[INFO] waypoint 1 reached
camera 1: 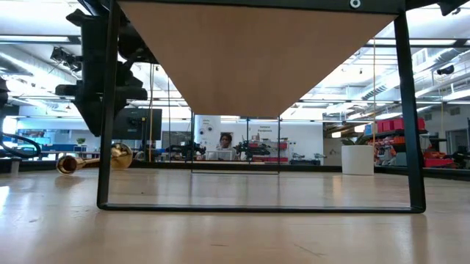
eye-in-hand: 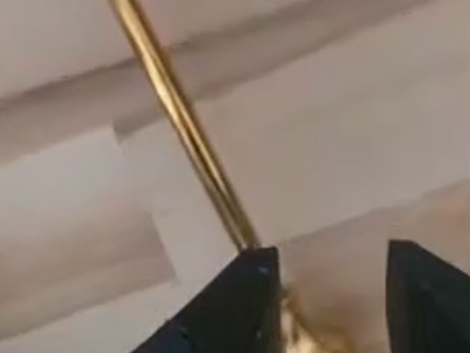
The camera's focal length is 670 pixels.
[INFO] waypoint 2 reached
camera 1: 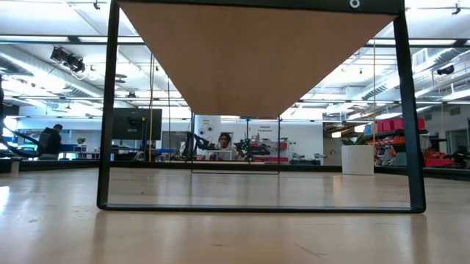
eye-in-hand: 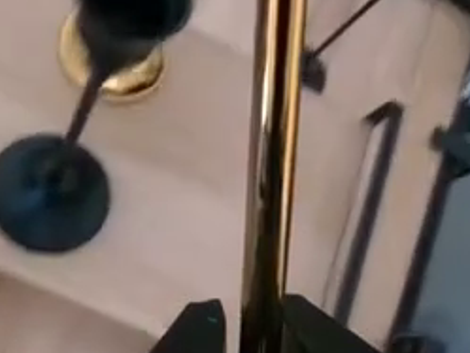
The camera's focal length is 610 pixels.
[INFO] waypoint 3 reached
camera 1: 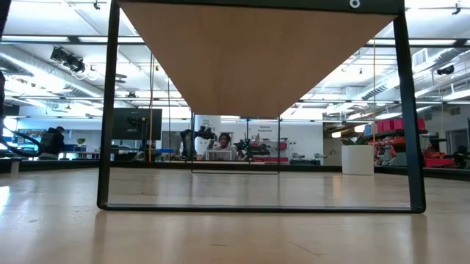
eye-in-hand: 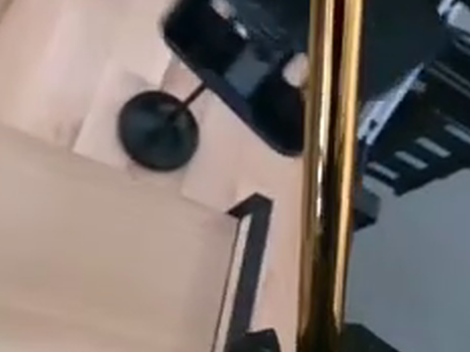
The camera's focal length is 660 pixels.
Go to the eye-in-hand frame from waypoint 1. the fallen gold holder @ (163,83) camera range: 0.17m
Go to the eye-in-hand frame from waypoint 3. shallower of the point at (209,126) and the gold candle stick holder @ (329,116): the gold candle stick holder @ (329,116)
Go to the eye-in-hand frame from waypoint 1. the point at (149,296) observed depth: 0.18m
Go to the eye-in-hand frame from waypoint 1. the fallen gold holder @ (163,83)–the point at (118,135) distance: 0.02m
